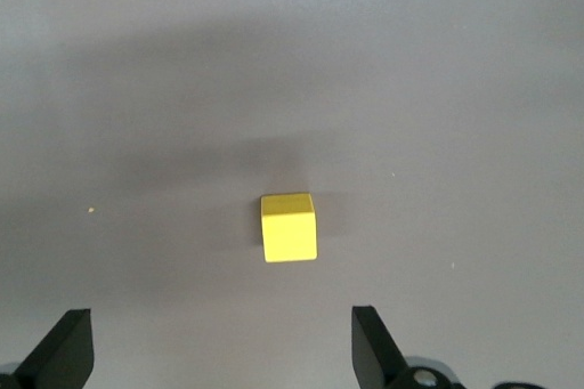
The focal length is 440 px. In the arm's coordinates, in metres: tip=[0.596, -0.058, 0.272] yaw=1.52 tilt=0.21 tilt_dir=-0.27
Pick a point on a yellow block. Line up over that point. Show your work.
Yellow block: at (289, 227)
Where the gripper would land: (250, 124)
Error right in the picture ≈ 0.035 m
Error up in the picture ≈ -0.086 m
Picture right, in the arm's axes = (cos(yaw), sin(yaw)) = (cos(1.52), sin(1.52)) = (0.051, 0.999)
Picture up, in the arm's axes = (-sin(yaw), cos(yaw)) = (-0.999, 0.051)
Move = error right × picture right + error up × picture up = 0.035 × (0.051, 0.999) + (-0.086) × (-0.999, 0.051) = (0.088, 0.031) m
New position = tip + move = (0.596, -0.058) + (0.088, 0.031) = (0.684, -0.027) m
Length of the move = √(0.088² + 0.031²) = 0.093 m
Lined up before moving (within 0.02 m)? 0.093 ≥ 0.02, so no
